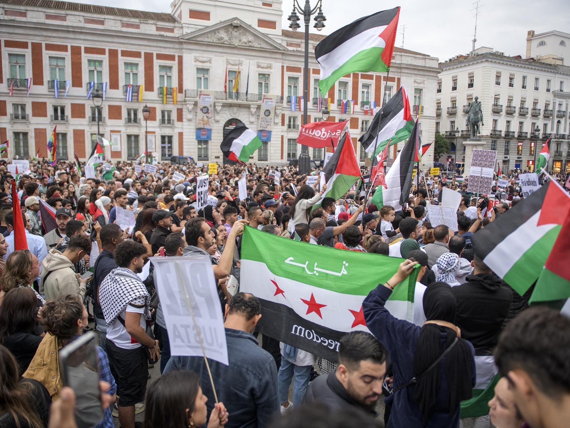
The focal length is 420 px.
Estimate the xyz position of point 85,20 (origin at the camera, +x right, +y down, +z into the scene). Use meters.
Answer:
(-16.84, -16.31, 35.85)

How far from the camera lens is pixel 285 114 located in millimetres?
43314

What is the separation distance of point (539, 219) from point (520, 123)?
197 ft

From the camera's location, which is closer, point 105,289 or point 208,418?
point 208,418

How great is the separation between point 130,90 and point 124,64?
9.33 ft

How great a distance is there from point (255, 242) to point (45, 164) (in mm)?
23256

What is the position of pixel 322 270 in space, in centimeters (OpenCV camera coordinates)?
(32, 47, 355)

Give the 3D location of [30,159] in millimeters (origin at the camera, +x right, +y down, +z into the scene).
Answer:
(-20864, -4479, 34931)

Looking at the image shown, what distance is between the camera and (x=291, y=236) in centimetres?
622

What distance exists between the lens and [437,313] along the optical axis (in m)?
2.56

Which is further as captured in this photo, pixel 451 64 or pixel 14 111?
pixel 451 64

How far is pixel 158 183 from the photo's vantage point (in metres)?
14.6

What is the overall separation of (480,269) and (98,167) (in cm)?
2170

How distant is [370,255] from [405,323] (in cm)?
74

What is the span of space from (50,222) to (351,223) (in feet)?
14.7

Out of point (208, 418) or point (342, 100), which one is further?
point (342, 100)

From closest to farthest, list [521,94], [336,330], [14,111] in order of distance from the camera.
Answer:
[336,330] < [14,111] < [521,94]

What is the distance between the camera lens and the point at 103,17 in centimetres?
3624

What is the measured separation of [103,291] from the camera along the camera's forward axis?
3.64 m

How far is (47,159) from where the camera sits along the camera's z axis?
108ft

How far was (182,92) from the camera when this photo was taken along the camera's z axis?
129 feet

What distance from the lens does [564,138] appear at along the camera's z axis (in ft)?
182

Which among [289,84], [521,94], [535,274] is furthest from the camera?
[521,94]
